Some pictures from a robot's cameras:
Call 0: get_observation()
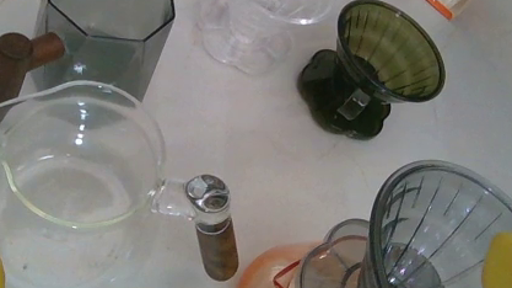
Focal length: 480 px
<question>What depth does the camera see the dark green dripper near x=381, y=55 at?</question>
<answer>I'd say 45.3 centimeters.</answer>
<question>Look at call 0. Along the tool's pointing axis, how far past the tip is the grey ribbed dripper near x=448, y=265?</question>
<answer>Estimated 11.3 centimeters.</answer>
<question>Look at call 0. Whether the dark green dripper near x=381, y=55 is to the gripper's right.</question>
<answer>Yes</answer>
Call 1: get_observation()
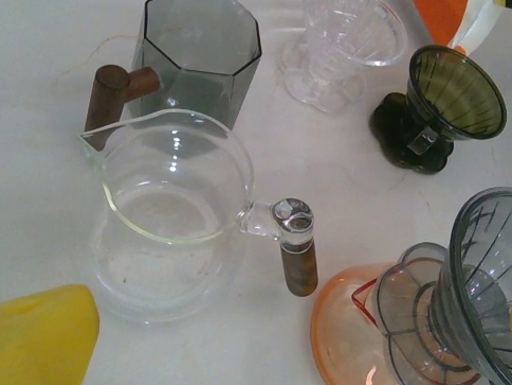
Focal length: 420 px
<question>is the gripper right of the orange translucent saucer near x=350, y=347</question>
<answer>No</answer>
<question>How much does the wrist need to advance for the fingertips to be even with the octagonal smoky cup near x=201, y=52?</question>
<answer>Estimated 20.3 centimeters.</answer>
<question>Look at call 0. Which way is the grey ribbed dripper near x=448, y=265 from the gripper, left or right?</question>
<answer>Looks like right.</answer>
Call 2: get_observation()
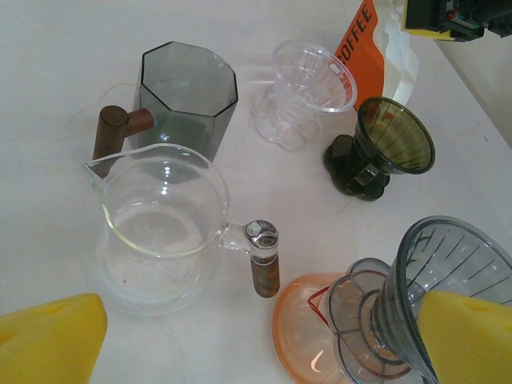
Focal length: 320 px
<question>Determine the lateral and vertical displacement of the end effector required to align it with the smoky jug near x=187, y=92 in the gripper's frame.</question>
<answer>Roughly 5.8 centimeters left and 3.5 centimeters up.</answer>
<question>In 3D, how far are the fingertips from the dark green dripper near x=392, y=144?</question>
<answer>36.1 centimeters, roughly.</answer>
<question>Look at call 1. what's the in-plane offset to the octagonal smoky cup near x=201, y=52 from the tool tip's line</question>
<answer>Translate 6.5 centimeters left and 1.2 centimeters up.</answer>
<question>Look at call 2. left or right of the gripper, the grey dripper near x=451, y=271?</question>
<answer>Right, I think.</answer>
